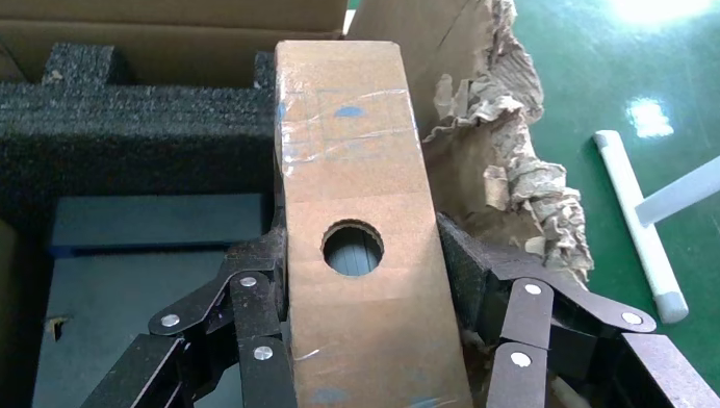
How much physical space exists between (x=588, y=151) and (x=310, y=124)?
176.0 centimetres

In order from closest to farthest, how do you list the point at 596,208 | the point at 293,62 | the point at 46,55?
1. the point at 293,62
2. the point at 46,55
3. the point at 596,208

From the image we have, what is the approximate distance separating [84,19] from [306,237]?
269 millimetres

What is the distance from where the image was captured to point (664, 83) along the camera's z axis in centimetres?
189.5

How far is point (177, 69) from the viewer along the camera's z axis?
34.7 cm

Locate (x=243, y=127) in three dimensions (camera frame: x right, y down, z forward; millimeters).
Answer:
(-78, -51, 299)

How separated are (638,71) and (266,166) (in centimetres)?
202.2

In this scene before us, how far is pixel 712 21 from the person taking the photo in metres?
2.093

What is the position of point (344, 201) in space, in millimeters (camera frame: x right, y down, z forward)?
(-5, -1, 148)

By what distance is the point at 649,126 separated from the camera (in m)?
1.795

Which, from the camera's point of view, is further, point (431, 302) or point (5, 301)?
point (5, 301)

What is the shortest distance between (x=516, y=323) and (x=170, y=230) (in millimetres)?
291

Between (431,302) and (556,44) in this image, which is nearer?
(431,302)

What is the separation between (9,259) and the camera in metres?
0.334

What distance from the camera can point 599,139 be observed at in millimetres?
1697

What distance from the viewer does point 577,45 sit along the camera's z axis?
188.8 cm

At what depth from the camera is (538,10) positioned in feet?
6.286
